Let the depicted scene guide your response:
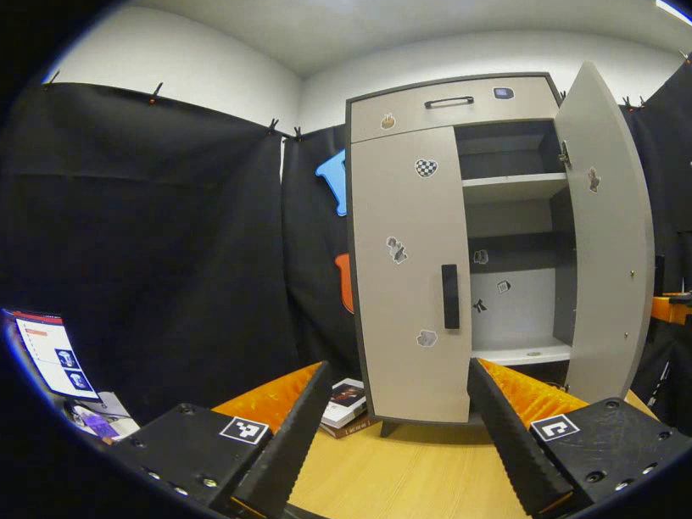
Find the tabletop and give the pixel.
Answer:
(407, 481)

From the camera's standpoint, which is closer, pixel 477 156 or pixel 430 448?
pixel 430 448

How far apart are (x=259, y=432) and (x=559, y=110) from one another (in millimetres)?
627

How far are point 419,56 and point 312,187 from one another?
4.289 feet

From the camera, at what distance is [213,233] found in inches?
37.75

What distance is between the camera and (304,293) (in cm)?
119.4

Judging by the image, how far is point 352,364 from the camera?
1132mm

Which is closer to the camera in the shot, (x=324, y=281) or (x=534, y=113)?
(x=534, y=113)

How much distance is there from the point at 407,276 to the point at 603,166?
1.399 ft

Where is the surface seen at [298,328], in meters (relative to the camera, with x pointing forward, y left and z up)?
(1.204, 0.225, -0.357)

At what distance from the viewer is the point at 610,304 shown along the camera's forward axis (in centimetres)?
24.2

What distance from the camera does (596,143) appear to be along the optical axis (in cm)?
22.3

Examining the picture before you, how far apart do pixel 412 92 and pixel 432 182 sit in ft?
0.92

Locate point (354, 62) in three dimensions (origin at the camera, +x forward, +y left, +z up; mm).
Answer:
(1525, 35, 1652)

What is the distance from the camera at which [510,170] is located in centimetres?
63.4

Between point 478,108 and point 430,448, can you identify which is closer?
point 478,108

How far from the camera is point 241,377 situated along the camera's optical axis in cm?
95.9

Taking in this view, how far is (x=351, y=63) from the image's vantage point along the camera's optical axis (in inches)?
60.54
